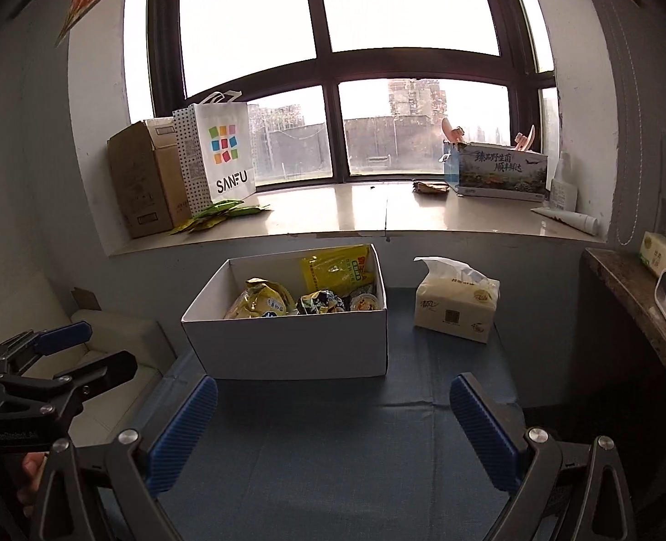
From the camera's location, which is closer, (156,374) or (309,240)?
(309,240)

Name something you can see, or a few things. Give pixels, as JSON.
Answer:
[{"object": "window sill", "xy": [381, 213]}]

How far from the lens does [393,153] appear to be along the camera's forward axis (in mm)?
1002

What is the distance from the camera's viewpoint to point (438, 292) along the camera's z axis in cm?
42.5

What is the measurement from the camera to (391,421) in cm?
31.3

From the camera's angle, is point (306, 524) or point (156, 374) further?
point (156, 374)

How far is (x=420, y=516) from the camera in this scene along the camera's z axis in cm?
19.5

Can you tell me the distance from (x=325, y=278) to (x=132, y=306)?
80.3cm

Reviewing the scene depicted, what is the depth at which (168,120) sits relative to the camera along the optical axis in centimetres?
74.2

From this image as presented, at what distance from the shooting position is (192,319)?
0.389 m

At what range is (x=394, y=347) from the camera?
1.423ft

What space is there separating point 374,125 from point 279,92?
15.70 inches

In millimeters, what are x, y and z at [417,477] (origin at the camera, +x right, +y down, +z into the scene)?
(95, 225, 238)

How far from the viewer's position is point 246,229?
0.668 meters

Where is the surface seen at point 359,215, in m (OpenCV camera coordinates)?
(0.062, -0.129, 0.648)

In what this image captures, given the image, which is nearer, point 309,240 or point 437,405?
point 437,405

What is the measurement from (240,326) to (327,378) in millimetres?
147

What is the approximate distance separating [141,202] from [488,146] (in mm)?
1100
